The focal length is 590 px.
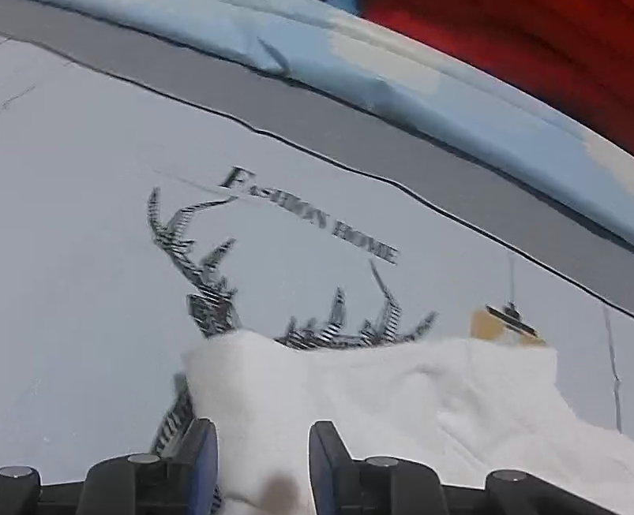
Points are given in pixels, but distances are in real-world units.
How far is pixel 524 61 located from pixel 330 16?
0.804 ft

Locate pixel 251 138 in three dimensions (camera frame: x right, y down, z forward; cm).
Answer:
(-4.9, -9.1, 44.1)

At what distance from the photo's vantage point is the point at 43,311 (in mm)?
281

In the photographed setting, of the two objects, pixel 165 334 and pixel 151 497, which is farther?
pixel 165 334

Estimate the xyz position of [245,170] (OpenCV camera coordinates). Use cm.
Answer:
(-5.0, -6.1, 41.0)

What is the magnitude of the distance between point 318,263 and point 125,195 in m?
0.13

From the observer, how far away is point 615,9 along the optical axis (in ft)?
1.84

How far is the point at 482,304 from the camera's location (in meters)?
0.40

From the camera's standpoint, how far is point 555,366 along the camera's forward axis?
36.2 centimetres

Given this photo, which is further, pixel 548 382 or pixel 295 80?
pixel 295 80

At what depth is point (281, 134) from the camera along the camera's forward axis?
45.9 cm

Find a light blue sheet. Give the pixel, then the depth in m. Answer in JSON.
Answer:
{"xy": [440, 79], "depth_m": 0.568}

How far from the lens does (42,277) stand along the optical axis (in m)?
0.29

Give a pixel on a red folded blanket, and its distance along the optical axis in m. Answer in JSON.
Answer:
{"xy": [582, 1], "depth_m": 0.569}

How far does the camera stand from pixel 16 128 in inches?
14.41

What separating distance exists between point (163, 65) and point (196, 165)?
5.45 inches

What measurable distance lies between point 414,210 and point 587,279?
169 mm

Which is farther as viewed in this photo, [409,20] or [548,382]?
[409,20]

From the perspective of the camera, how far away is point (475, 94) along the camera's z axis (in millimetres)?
575
